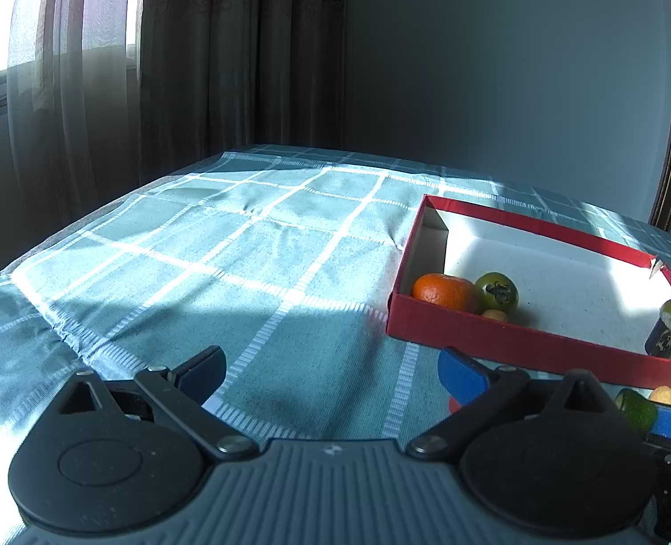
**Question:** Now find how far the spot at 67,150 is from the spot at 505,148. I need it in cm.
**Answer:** 126.5 centimeters

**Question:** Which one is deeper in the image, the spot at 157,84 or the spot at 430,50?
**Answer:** the spot at 430,50

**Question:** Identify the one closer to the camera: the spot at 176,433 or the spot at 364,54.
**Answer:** the spot at 176,433

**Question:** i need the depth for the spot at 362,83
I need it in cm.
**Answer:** 114.3 centimeters

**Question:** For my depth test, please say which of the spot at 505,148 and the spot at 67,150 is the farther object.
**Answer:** the spot at 505,148

